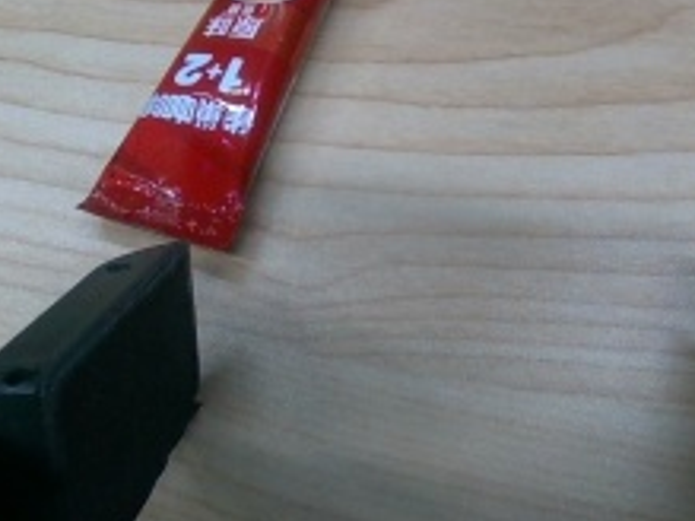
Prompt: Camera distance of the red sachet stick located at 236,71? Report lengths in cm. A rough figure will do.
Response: 12 cm.

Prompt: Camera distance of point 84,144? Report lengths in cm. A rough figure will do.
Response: 13 cm.

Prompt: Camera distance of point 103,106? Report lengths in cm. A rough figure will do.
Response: 13 cm.

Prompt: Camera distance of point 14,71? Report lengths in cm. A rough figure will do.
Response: 14 cm.

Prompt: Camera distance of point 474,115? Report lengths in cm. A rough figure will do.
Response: 12 cm.

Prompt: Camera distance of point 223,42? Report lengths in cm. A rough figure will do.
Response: 12 cm.

